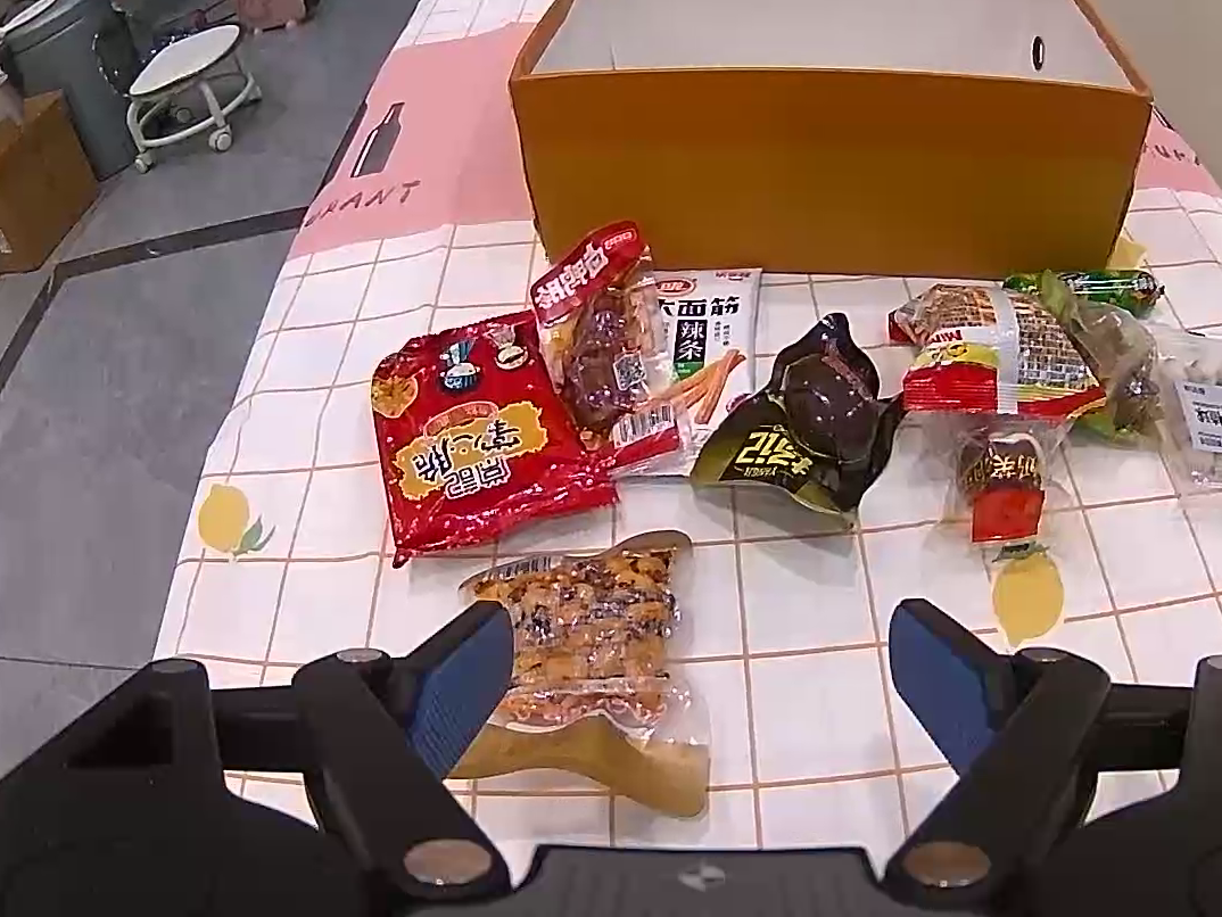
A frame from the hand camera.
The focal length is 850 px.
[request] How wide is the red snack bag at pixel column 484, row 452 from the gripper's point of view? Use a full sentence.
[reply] A gripper closing on the red snack bag at pixel column 484, row 452 needs an opening of about 7.9 centimeters.
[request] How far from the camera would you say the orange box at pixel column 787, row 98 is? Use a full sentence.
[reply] Along the camera's viewing axis, the orange box at pixel column 787, row 98 is 34.4 centimeters out.
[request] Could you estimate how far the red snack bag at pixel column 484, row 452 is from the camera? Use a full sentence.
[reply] The estimated depth of the red snack bag at pixel column 484, row 452 from the camera is 32.8 centimeters.
